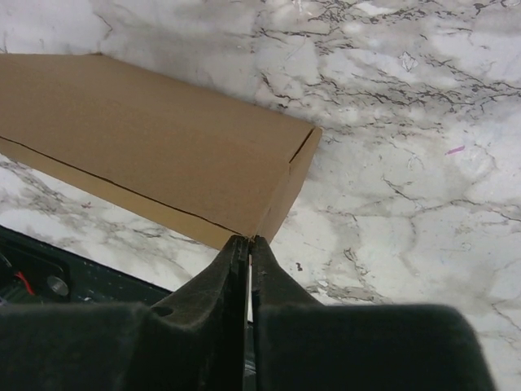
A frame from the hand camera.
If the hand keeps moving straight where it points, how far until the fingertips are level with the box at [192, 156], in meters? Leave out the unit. 0.041
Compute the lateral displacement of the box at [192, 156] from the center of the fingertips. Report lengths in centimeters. 2.8 to the left
